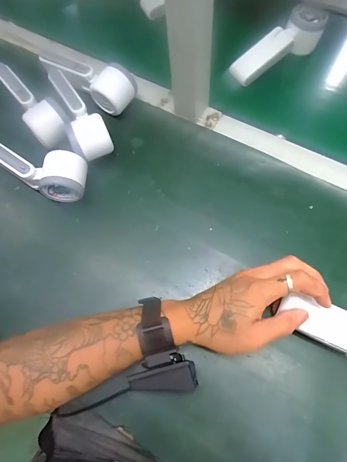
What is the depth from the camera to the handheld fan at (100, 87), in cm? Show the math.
Edges: (40, 54), (122, 112)
Physical size across the line of sight ≈ 15.5 cm
Size in the image = √((122 - 40)² + (112 - 54)²) = 100 px
Focal length ≈ 310 px
Distance from the camera = focal length · physical size / size in the image = 310 · 15.5 / 100 = 48.0 cm
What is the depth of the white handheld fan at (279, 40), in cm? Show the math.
Edges: (241, 85), (325, 10)
Physical size across the line of sight ≈ 18.0 cm
Size in the image = √((325 - 241)² + (85 - 10)²) = 113 px
Distance from the camera = focal length · physical size / size in the image = 310 · 18.0 / 113 = 49.4 cm
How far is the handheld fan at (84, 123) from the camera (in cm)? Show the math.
Edges: (53, 67), (90, 160)
Physical size across the line of sight ≈ 15.0 cm
Size in the image = √((90 - 53)² + (160 - 67)²) = 100 px
Distance from the camera = focal length · physical size / size in the image = 310 · 15.0 / 100 = 46.5 cm
